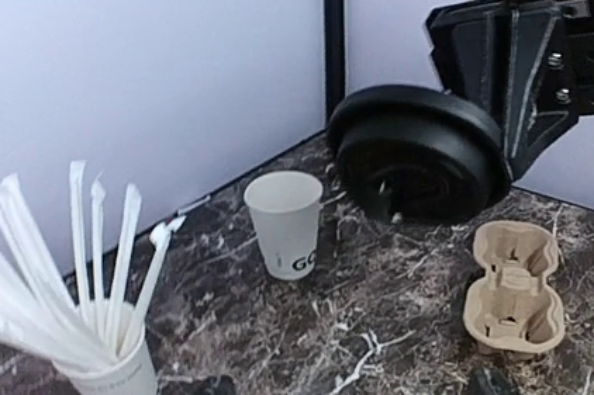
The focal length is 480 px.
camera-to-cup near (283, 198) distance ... 53.4 centimetres.
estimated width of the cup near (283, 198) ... 7.3 centimetres.
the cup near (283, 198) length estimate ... 12.6 centimetres.
